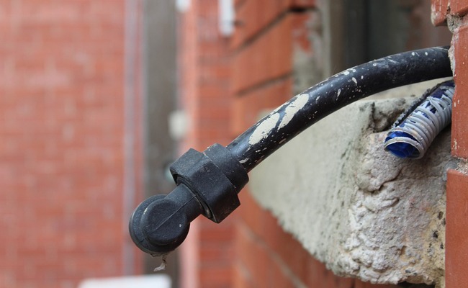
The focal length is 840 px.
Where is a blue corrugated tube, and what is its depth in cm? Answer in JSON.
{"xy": [421, 123], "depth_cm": 85.1}
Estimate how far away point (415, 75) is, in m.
0.884
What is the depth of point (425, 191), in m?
0.904
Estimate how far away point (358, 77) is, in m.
0.878
